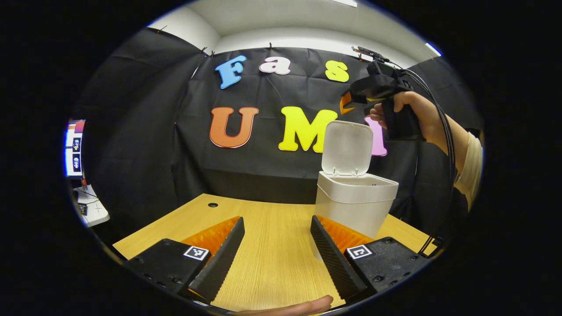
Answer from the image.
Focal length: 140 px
Input: the camera and pixel (338, 87) less than 40 cm apart?
Output: no
Input: Give the depth of the tabletop at (272, 263) relative to the camera. [centimeters]
Output: 27.8
Input: Depth estimate for pixel (224, 192), please. [centimeters]
Output: 74.0
Input: Say the depth of pixel (220, 172). [centimeters]
Output: 73.2
Input: What distance is pixel (270, 262) from the camera at in centimeters?
Output: 28.2
Input: Which is the closer of the two, pixel (301, 144) or pixel (191, 209)?
Output: pixel (191, 209)
Input: how far away is pixel (376, 182) from pixel (220, 172)
[centimeters]
Output: 72.8
